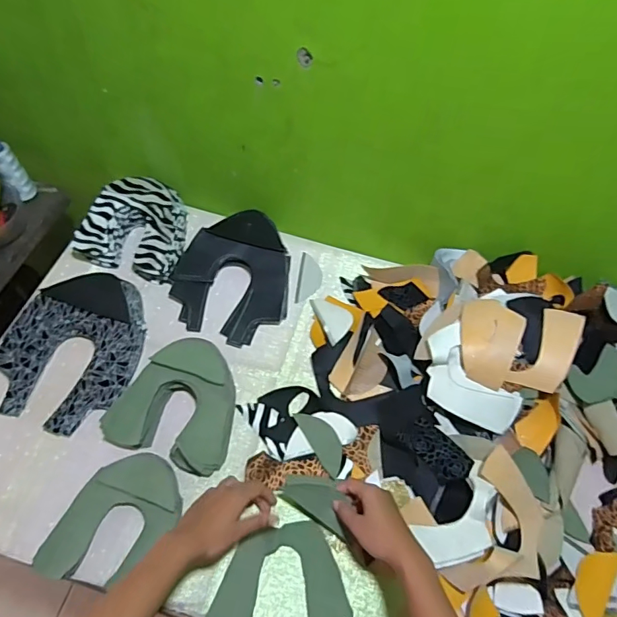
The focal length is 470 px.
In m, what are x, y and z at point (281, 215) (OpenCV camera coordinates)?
(-0.047, -0.165, 0.835)

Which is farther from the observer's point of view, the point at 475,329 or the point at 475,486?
the point at 475,329

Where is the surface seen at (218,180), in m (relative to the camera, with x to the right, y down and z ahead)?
(-0.153, -0.217, 0.805)

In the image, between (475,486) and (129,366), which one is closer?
(475,486)

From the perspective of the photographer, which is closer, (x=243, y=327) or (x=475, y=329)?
(x=475, y=329)

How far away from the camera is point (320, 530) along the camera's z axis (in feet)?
2.02

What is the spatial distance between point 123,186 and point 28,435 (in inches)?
16.36

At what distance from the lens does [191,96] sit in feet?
2.28

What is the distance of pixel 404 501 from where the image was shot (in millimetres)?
626

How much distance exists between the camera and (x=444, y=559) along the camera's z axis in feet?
1.90

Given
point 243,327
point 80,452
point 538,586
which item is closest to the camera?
point 538,586

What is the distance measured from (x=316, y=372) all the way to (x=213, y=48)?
0.47 meters

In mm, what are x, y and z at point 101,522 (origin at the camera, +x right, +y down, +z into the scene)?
(-263, 271, 602)

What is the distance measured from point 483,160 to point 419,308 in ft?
0.81

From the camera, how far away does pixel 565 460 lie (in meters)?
0.65

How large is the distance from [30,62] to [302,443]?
2.374ft

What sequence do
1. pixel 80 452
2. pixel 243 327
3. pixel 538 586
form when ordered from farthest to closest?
1. pixel 243 327
2. pixel 80 452
3. pixel 538 586

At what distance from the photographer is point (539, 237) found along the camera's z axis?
713 mm

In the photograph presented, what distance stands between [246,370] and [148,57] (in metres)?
0.47

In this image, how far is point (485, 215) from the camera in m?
0.72

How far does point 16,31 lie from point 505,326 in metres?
0.83

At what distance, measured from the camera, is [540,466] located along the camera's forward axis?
2.120 feet

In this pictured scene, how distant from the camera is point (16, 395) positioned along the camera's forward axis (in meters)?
0.67
